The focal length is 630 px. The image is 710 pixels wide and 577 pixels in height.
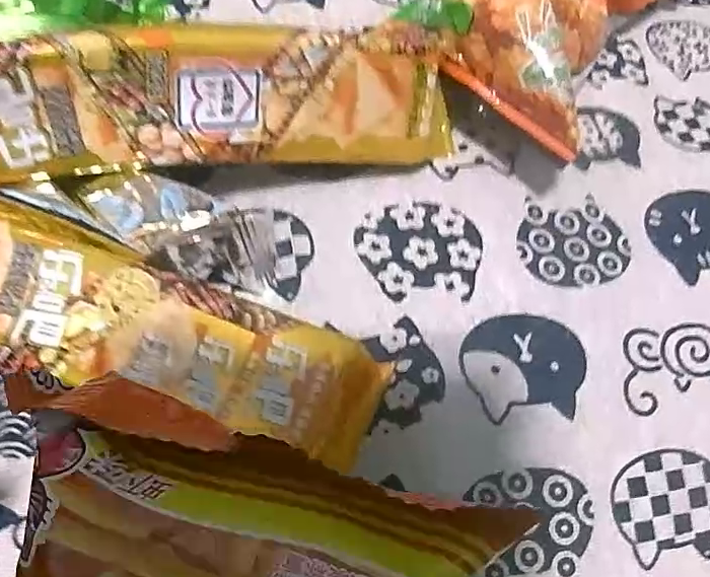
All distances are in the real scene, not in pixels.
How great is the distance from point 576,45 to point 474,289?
3.89 inches

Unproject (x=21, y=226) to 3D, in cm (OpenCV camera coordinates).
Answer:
(-9.2, -2.1, 15.9)

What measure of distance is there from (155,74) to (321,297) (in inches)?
3.17

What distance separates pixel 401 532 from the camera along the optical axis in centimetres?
7.8

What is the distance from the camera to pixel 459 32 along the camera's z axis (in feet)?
0.649

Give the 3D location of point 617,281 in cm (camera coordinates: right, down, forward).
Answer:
(8.8, -0.6, 19.7)

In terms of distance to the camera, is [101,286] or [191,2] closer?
[101,286]

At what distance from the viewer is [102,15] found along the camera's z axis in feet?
0.594

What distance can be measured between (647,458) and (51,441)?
0.536 feet

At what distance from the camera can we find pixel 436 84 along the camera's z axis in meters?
0.192

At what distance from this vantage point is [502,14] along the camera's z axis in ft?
0.623

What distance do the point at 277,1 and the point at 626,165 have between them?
150mm

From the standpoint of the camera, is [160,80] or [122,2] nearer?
[160,80]

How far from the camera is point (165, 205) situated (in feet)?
0.538

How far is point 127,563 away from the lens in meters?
0.074

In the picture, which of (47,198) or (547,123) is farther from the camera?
(547,123)

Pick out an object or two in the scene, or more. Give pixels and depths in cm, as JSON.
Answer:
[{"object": "orange-green snack bag", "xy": [545, 15], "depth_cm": 19.0}, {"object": "white cat-print cloth", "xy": [666, 370], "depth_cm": 18.3}]

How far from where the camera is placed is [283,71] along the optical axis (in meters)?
0.171
